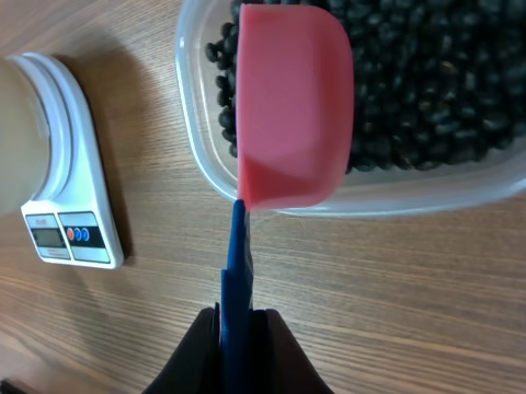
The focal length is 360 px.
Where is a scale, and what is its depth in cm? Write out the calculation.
Location: (68, 219)
Edges: (30, 53), (79, 265)
Size in pixels = sqrt((79 - 30)^2 + (265 - 53)^2) = 218 px
Actual size ≈ 21.6 cm
Distance from the camera = focal length * actual size / size in pixels = 360 * 21.6 / 218 = 35.7 cm
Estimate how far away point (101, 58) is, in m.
0.319
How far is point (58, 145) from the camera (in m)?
0.314
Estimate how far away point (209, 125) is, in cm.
18.5
